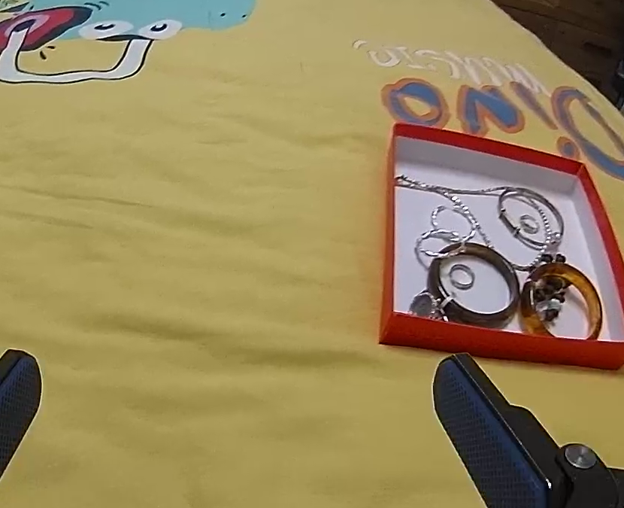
Q: Which sits further from the lens, pixel (316,80) or pixel (322,258)?
A: pixel (316,80)
Q: Checking: how far is pixel (316,80) from pixel (41,221)? [m] Number only.
A: 0.338
Q: Camera distance of pixel (216,29)? [m] Number only.
A: 0.604
Q: distance camera pixel (264,431)
[m] Number only.
A: 0.243
Q: Pixel (464,219) is how far from the camera? [m] Number only.
A: 0.383
Q: Give an estimate of the distance between pixel (292,191) and pixel (464,219). [m] Number only.
A: 0.149
